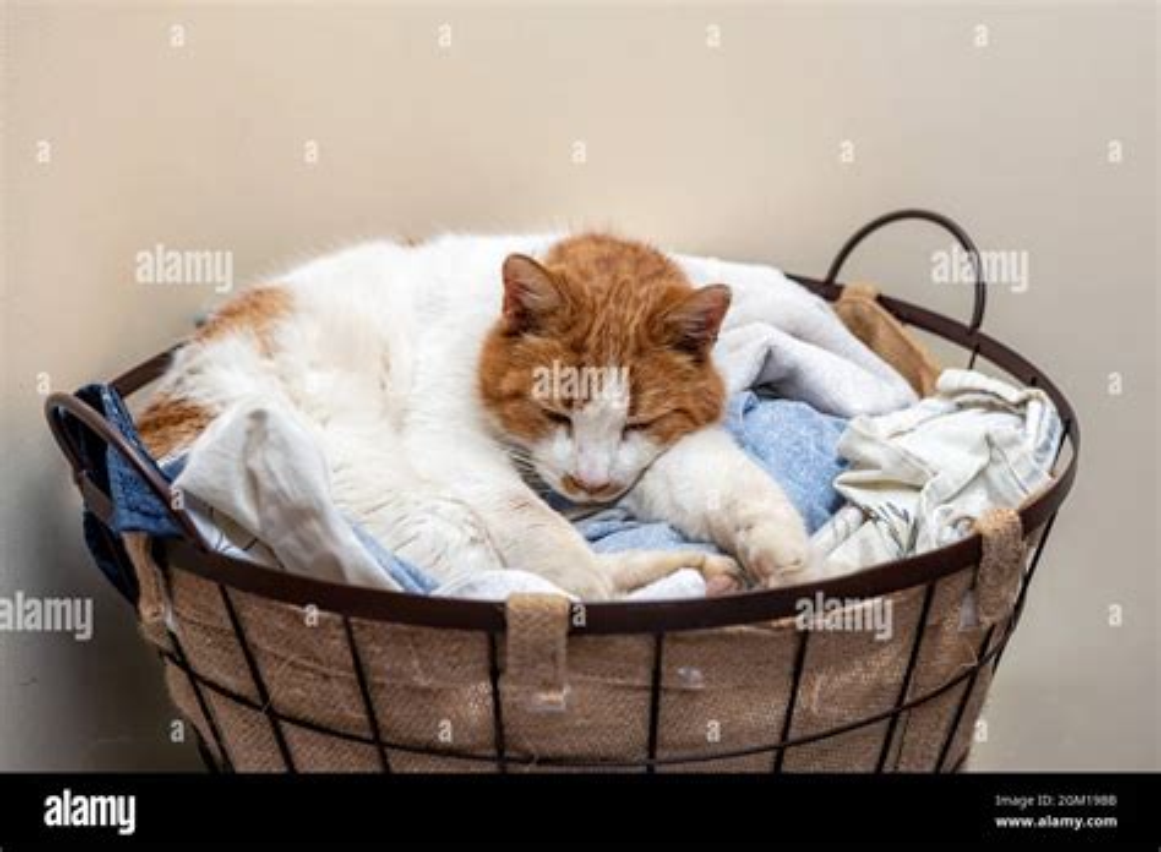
the wire laundry basket depth: 975 mm
the sleeping cat seen at x=498, y=402 camera range: 1184 mm
farther from camera (the spot at x=47, y=91 vs the spot at x=351, y=194): the spot at x=351, y=194
measured distance the wire laundry basket seen at x=598, y=652 to the sleeping cat seen at x=498, y=402: 248 mm
the spot at x=679, y=483 z distance from camera: 1176 mm
depth at the spot at x=616, y=341: 1169 mm
distance the spot at x=679, y=483 to the spot at x=47, y=91: 425 mm
the spot at x=616, y=341 ↔ the spot at x=351, y=194 distance: 290 mm
